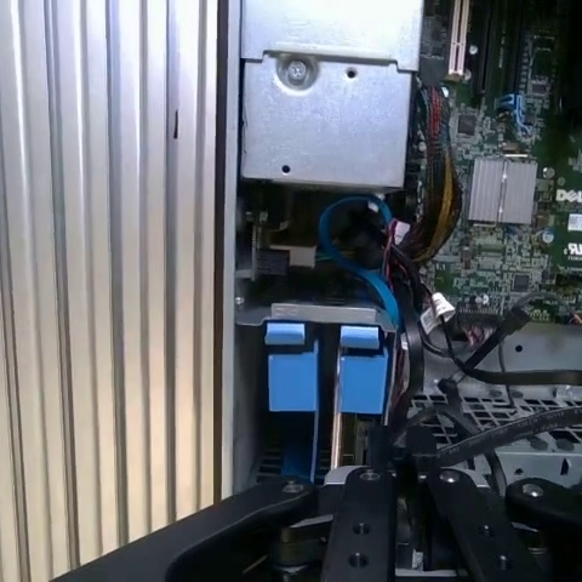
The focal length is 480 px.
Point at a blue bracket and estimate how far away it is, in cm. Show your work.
Position in the image: (365, 352)
Edges: (363, 326), (363, 414)
Apparent size = 414 - 326 = 88 px
Real size ~ 4.0 cm
Depth = focal length * real size / apparent size = 480 * 4.0 / 88 = 21.8 cm
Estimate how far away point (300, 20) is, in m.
0.171
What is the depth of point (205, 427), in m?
0.371
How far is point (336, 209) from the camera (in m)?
0.259
